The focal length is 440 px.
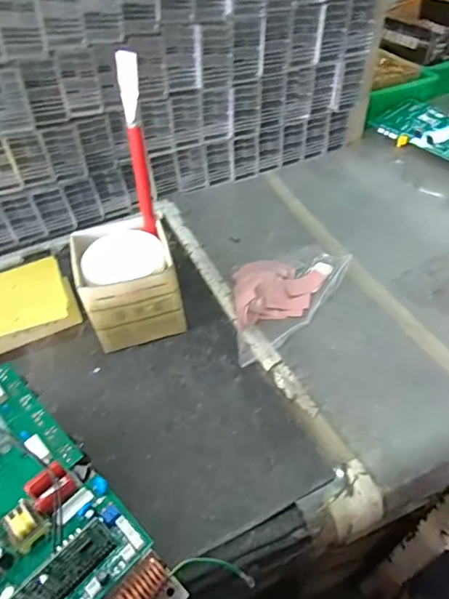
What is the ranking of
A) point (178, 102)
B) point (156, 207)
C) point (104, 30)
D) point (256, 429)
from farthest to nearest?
point (156, 207) > point (178, 102) > point (104, 30) > point (256, 429)

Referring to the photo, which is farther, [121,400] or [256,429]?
[121,400]

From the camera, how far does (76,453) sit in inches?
13.71

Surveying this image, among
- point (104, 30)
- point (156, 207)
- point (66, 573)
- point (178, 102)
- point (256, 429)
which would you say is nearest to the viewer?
point (66, 573)

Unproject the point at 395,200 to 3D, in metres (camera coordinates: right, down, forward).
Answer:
(0.292, -0.169, 0.744)

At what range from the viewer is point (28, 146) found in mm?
632

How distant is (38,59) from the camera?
562 millimetres

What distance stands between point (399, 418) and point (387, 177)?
0.503 metres

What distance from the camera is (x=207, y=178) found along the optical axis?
2.611 ft

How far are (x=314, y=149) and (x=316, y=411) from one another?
1.854 ft

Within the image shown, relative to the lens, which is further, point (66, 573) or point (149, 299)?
point (149, 299)

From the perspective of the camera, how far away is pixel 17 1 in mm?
509

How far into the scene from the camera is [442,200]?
0.728m

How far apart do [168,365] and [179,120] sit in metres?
0.403

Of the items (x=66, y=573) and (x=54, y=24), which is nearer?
(x=66, y=573)

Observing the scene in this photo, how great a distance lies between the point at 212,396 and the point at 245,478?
0.334 ft

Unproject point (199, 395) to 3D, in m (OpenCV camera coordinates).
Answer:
(-0.028, 0.108, 0.492)

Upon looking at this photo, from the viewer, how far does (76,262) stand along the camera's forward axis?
503mm

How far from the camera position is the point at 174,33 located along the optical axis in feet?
2.001

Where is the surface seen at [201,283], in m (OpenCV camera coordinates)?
(-0.032, -0.022, 0.613)

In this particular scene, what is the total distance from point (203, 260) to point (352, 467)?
1.182 ft

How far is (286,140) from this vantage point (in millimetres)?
801

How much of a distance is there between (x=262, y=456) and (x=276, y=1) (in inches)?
23.61
